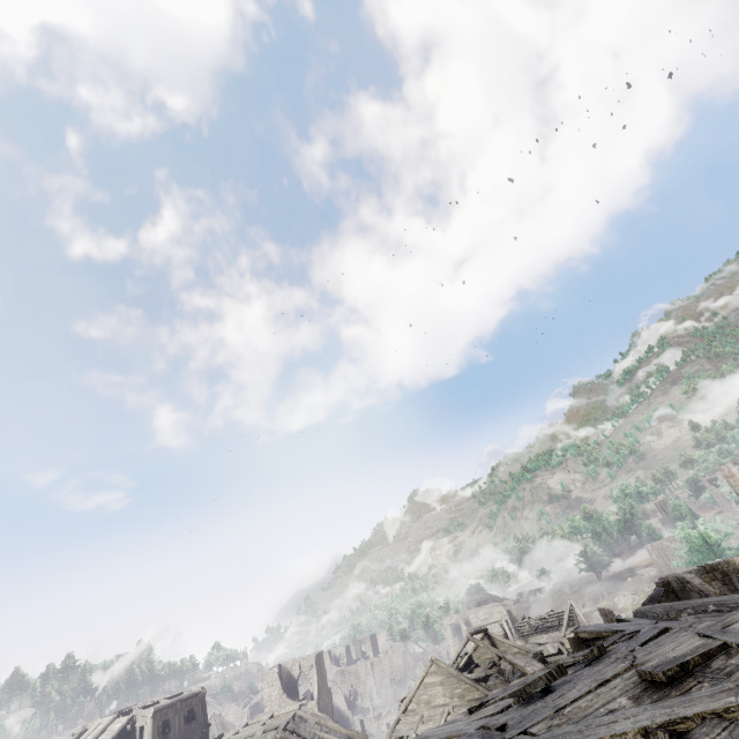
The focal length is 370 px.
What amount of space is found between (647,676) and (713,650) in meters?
1.04

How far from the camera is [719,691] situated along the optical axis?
11.9 ft

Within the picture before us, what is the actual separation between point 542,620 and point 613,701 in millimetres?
58007

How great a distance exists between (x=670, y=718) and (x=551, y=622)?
197 feet

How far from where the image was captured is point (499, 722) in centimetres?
486

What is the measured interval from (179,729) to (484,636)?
30.3 m

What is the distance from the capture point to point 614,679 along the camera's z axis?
193 inches

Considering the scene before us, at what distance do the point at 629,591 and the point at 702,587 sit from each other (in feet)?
206

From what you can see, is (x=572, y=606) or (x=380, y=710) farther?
(x=380, y=710)

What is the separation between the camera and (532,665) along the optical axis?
7.99 m

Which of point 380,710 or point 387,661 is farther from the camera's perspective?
point 387,661

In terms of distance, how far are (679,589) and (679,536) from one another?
40.0 metres

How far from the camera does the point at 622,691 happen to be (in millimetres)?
4555

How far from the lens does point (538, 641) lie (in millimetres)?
45344

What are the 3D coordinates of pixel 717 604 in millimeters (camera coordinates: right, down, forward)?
(7206, 4864, 7648)

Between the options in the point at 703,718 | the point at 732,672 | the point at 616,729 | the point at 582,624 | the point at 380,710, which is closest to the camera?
the point at 703,718

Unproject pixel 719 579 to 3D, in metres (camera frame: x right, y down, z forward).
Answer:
(24.90, 14.89, 26.25)

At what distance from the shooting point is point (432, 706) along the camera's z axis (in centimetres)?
2927

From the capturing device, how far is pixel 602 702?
14.5 ft

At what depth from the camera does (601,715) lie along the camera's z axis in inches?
164

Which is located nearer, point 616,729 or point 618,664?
point 616,729

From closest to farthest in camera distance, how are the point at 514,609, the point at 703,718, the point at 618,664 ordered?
the point at 703,718 → the point at 618,664 → the point at 514,609

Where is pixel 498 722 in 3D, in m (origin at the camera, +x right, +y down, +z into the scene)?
(1.70, 4.65, 4.87)
